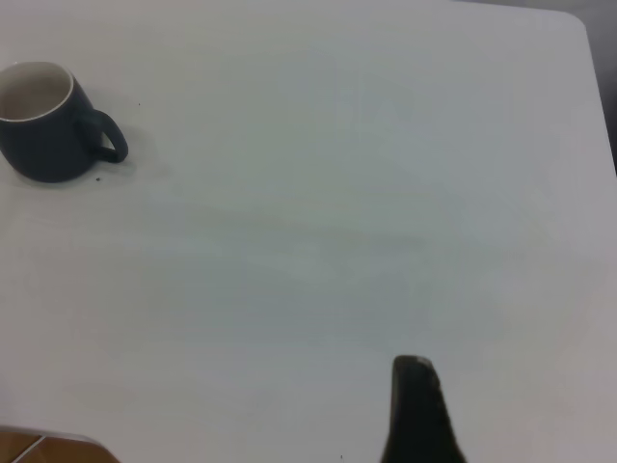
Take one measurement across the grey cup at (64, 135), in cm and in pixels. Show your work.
Real size ≈ 10.2 cm
Edge pixels: (64, 68), (64, 180)
Apparent size = 180 - 68 = 112 px
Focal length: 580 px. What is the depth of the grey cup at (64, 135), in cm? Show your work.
Depth = focal length × real size / apparent size = 580 × 10.2 / 112 = 52.8 cm
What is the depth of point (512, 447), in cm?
43.9
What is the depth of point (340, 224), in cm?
53.7
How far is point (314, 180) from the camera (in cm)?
56.1
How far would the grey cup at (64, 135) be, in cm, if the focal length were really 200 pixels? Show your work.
Depth = focal length × real size / apparent size = 200 × 10.2 / 112 = 18.2 cm
